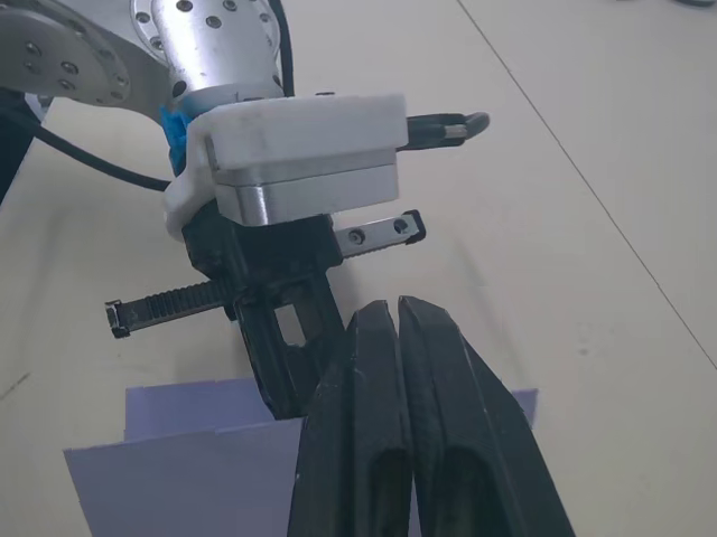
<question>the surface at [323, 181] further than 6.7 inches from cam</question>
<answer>No.</answer>
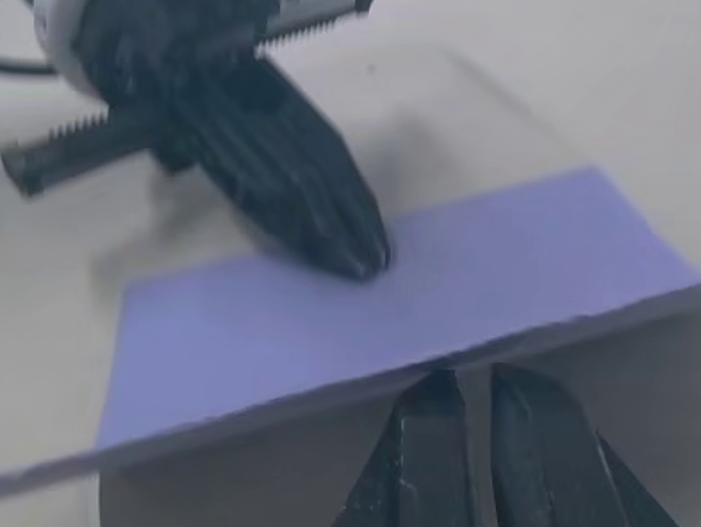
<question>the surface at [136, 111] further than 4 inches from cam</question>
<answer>Yes.</answer>
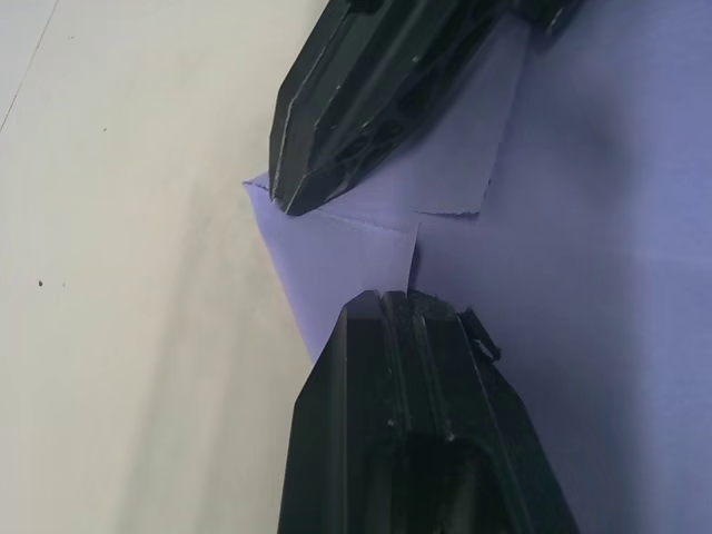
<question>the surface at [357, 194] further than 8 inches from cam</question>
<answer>No.</answer>
